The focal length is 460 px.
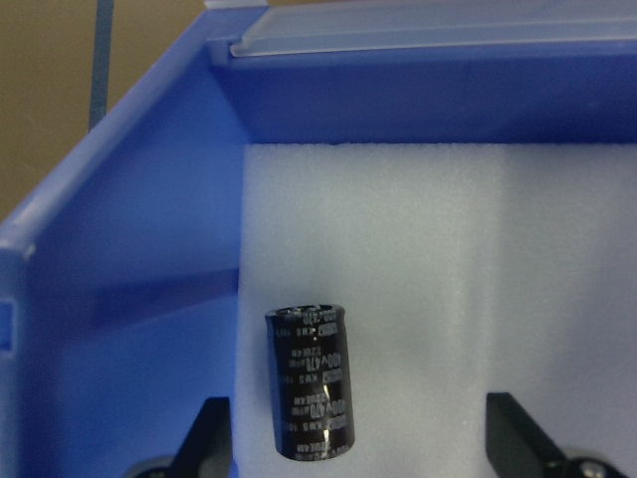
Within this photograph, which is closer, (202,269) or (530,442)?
(530,442)

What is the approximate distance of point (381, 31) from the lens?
15.6cm

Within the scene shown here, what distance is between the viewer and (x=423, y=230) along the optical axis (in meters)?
0.203

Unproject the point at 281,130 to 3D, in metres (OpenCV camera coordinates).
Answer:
(-0.019, -0.046, 0.203)

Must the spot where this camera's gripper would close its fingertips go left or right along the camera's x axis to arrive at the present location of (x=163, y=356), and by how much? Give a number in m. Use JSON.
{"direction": "left", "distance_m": 0.067}

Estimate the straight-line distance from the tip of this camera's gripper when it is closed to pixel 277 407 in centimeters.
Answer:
4.2

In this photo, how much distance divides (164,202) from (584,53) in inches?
5.64

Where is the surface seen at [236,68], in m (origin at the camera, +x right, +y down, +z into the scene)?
(-0.031, -0.060, 0.163)

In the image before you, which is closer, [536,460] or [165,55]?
[536,460]

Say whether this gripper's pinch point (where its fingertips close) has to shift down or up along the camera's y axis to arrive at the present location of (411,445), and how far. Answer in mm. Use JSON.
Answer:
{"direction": "down", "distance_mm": 33}

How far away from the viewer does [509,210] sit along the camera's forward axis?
0.641ft

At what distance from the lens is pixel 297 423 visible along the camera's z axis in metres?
0.182

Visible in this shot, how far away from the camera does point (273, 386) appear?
7.47 inches

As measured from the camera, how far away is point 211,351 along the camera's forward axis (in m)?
0.194

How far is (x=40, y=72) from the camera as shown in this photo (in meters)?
0.251

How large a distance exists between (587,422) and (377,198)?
0.128m

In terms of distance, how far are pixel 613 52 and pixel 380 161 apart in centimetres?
9.4

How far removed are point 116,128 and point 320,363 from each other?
0.370 ft

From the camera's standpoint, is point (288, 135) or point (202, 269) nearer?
point (202, 269)

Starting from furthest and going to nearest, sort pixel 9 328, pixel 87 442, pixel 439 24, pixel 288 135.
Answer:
pixel 288 135 → pixel 439 24 → pixel 87 442 → pixel 9 328

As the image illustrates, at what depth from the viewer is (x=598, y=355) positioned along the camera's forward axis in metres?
0.188

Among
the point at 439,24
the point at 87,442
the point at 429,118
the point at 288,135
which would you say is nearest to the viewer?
the point at 87,442

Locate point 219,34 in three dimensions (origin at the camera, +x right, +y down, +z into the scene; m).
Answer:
(-0.038, -0.072, 0.164)

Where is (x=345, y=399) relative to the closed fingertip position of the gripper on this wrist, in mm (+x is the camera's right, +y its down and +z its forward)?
(-2, 8, 31)

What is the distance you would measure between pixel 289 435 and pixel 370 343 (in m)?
0.053

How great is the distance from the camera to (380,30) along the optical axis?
0.512ft

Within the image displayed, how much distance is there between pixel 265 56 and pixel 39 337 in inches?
4.37
